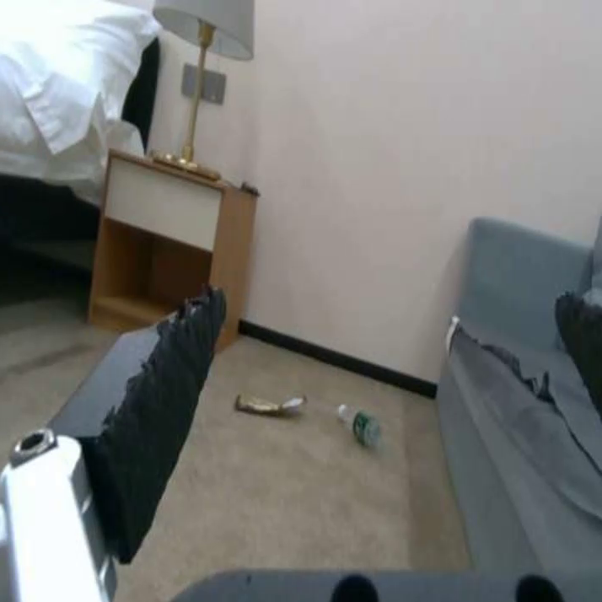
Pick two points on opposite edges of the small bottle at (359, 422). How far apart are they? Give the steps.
True size: about 16.1 cm
Endpoints: (341, 404), (378, 441)
Size in the image = sqrt((378 - 341)^2 + (441 - 404)^2) = 52 px
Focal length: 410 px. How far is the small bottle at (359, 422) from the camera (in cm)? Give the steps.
Distance from the camera = focal length * true size / size in the image = 410 * 16.1 / 52 = 126.9 cm
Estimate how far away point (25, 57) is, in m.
1.06
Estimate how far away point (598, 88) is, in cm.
158.2
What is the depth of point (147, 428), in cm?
7.6
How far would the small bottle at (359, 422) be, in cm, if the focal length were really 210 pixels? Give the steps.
Distance from the camera = focal length * true size / size in the image = 210 * 16.1 / 52 = 65.0 cm
